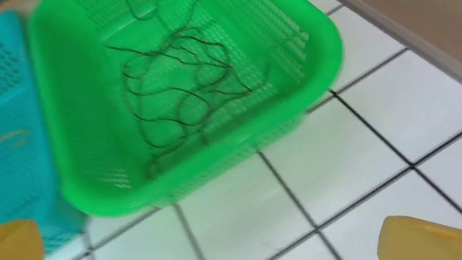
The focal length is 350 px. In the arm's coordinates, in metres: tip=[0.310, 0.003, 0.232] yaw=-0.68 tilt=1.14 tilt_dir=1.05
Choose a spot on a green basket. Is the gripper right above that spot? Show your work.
Green basket: at (98, 159)
Where the gripper would land: below the image
Error right in the image ≈ -0.166 m
Error up in the image ≈ 0.138 m
Image right, in the arm's axes = (cos(yaw), sin(yaw)) = (cos(-0.68), sin(-0.68)) = (0.778, -0.629)
Image up, in the arm's axes = (-sin(yaw), cos(yaw)) = (0.629, 0.778)
Move = error right × image right + error up × image up = -0.166 × (0.778, -0.629) + 0.138 × (0.629, 0.778) = (-0.042, 0.212) m
Target = tip + move = (0.310, 0.003) + (-0.042, 0.212) = (0.268, 0.215) m
Distance to move = √((-0.042)² + 0.212²) = 0.216 m
Lined up (within 0.02 m)? 0.216 ≥ 0.02, so no
